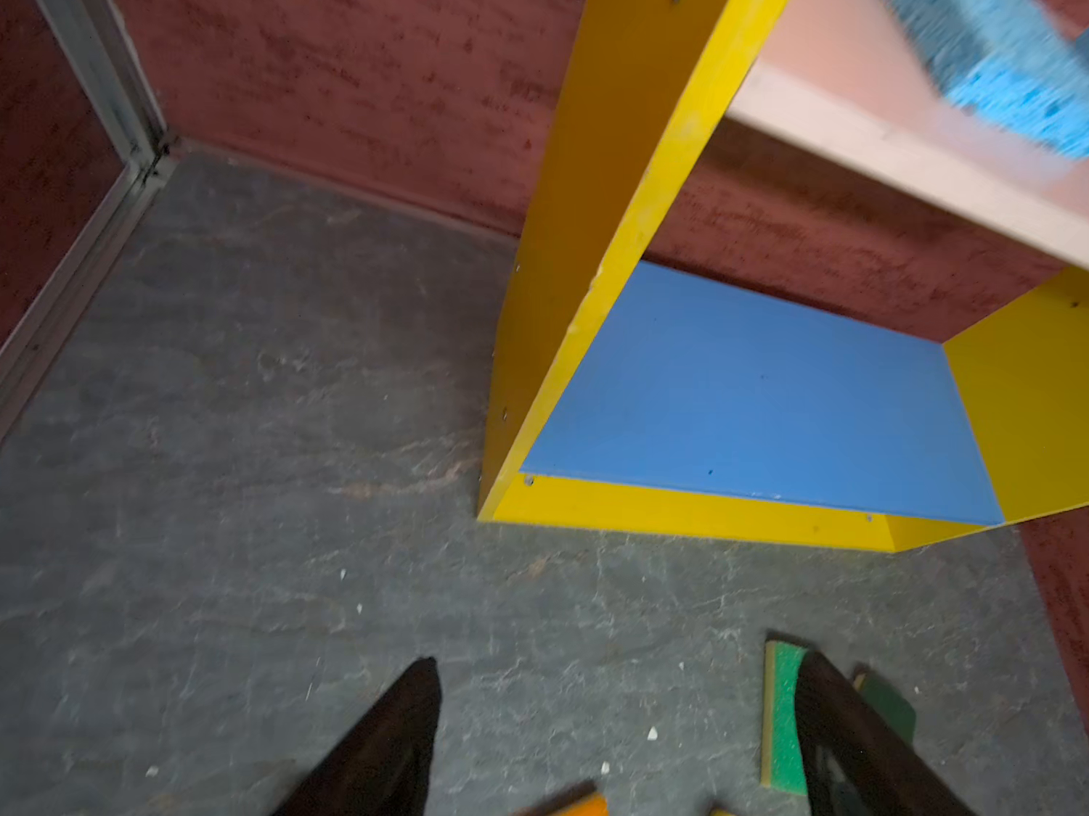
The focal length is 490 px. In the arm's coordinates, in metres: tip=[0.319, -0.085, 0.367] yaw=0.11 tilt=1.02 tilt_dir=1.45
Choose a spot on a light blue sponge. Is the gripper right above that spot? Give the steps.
Light blue sponge: pixel (1002, 66)
Going straight down, the gripper lands at: (449, 695)
Gap right in the picture ≈ 0.096 m
Gap up in the picture ≈ 0.147 m
Picture right, in the arm's axes = (cos(yaw), sin(yaw)) = (cos(0.11), sin(0.11)) = (0.994, 0.110)
Picture up, in the arm's axes = (-sin(yaw), cos(yaw)) = (-0.110, 0.994)
Move = gap right × picture right + gap up × picture up = 0.096 × (0.994, 0.110) + 0.147 × (-0.110, 0.994) = (0.079, 0.157) m
New position = tip + move = (0.319, -0.085) + (0.079, 0.157) = (0.398, 0.072) m
Distance to move = √(0.079² + 0.157²) = 0.176 m
Lined up (within 0.02 m)? 0.176 ≥ 0.02, so no
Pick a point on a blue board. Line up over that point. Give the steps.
Blue board: pixel (732, 392)
Going straight down, the gripper lands at: (449, 695)
Gap right in the picture ≈ 0.192 m
Gap up in the picture ≈ 0.216 m
Picture right, in the arm's axes = (cos(yaw), sin(yaw)) = (cos(0.11), sin(0.11)) = (0.994, 0.110)
Picture up, in the arm's axes = (-sin(yaw), cos(yaw)) = (-0.110, 0.994)
Move = gap right × picture right + gap up × picture up = 0.192 × (0.994, 0.110) + 0.216 × (-0.110, 0.994) = (0.167, 0.236) m
New position = tip + move = (0.319, -0.085) + (0.167, 0.236) = (0.486, 0.151) m
Distance to move = √(0.167² + 0.236²) = 0.289 m
Lined up before moving (within 0.02 m)? 0.289 ≥ 0.02, so no
